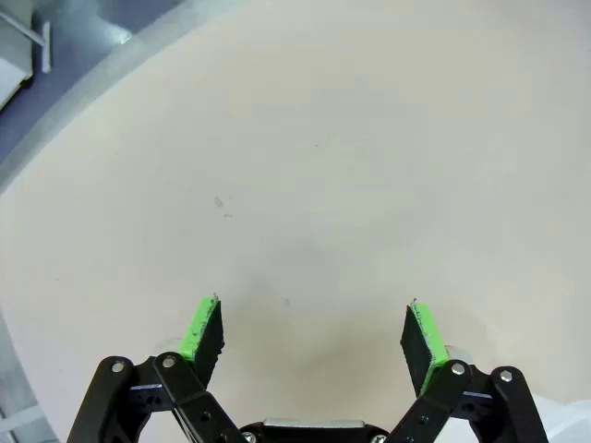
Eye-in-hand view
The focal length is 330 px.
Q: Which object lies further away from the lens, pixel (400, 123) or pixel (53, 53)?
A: pixel (53, 53)
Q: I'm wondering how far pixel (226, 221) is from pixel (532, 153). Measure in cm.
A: 25
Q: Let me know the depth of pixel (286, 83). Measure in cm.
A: 26
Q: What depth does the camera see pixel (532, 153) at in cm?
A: 22
